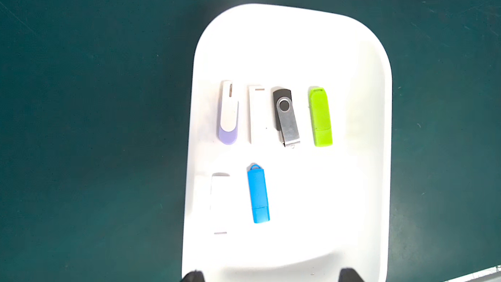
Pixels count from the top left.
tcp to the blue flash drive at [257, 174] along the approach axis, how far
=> Projected onto the approach axis, the distance from the fingertips to the blue flash drive at [257, 174] comes to 0.136 m.
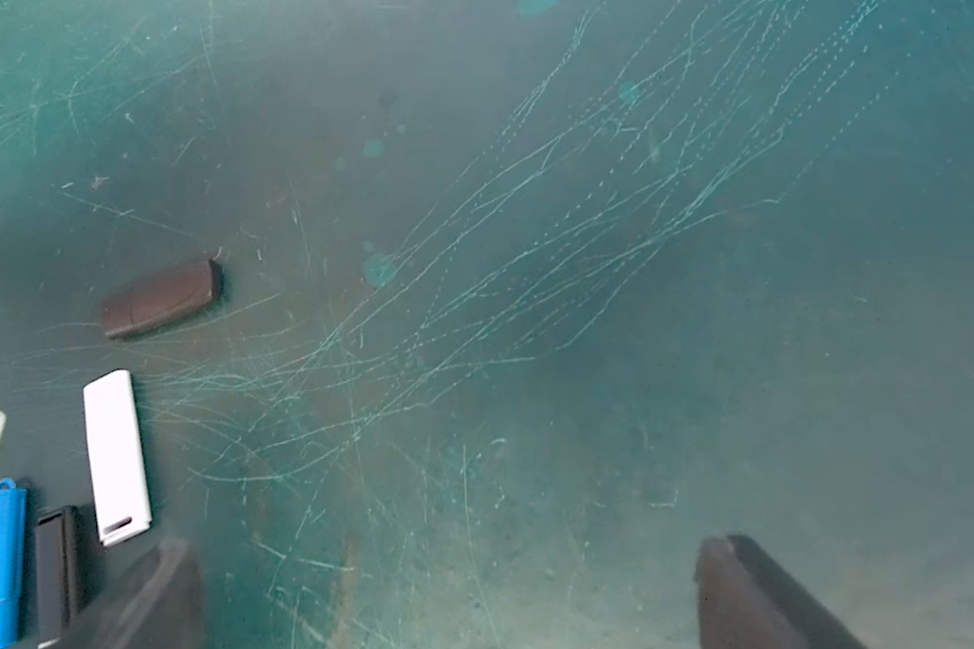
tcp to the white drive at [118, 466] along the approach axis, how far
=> Projected onto the approach axis, the distance from the fingertips to the white drive at [118, 466] comes to 0.122 m.
